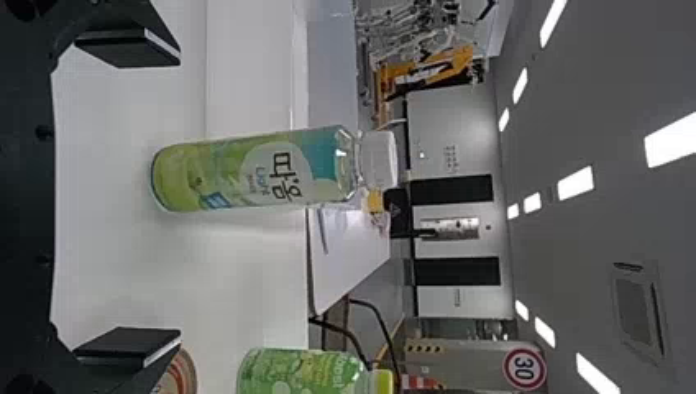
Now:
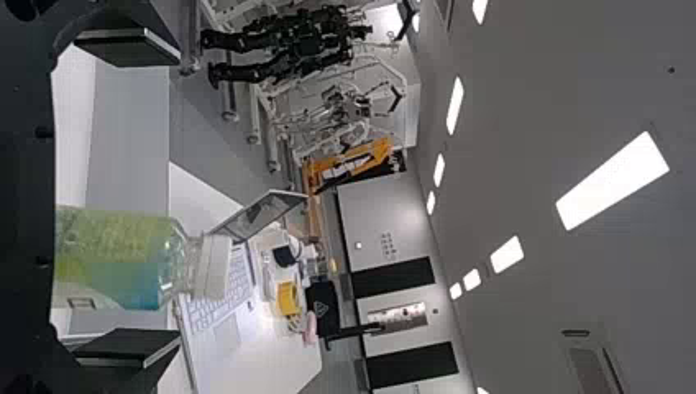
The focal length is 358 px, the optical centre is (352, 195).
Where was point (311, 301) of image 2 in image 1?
[387, 202]
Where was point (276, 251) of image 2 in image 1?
hidden
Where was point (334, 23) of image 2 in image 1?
out of view
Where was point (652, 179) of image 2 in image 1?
out of view
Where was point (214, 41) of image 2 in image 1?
out of view
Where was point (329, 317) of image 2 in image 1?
[400, 218]
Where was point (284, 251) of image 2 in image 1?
hidden
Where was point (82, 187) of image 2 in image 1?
[307, 123]
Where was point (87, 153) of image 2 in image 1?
[307, 101]
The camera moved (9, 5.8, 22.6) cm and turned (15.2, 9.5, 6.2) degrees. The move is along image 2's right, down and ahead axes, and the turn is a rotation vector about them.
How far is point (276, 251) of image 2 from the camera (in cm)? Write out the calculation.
In image 1: hidden, so can't triangulate
Depth ≈ 127.2 cm
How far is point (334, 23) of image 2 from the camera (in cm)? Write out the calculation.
In image 1: out of view, so can't triangulate
Depth ≈ 270.4 cm
